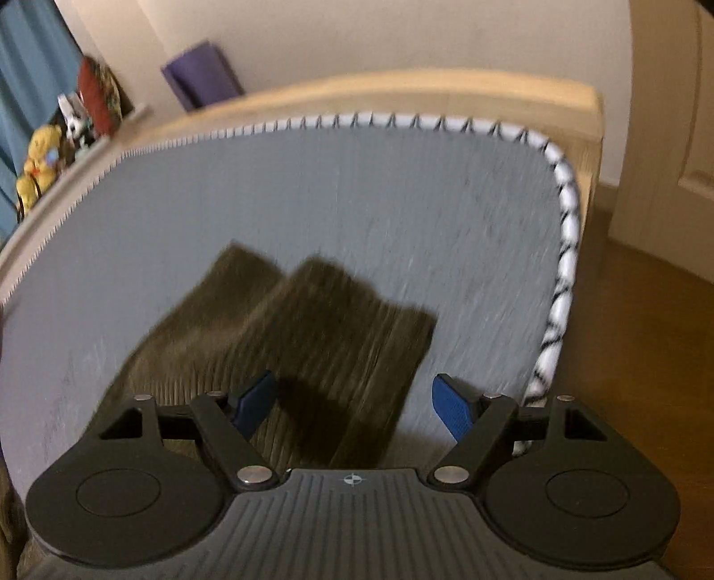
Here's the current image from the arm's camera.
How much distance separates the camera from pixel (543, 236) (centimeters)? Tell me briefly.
Roughly 19.1 centimeters.
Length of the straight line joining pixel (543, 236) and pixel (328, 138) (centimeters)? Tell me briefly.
Somewhere around 29.5 centimeters.
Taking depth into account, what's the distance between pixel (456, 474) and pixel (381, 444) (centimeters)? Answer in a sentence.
It's about 9.6 centimeters.
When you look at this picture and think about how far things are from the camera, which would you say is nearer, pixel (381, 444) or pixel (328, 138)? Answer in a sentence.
It looks like pixel (381, 444) is nearer.
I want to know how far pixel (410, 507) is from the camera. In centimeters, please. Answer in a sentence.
Its depth is about 4.9 centimeters.
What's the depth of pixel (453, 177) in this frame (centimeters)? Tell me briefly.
Estimated at 25.7 centimeters.
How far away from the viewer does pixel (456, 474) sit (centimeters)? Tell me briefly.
Roughly 5.7 centimeters.
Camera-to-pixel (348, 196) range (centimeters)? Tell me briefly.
28.5 centimeters, roughly.
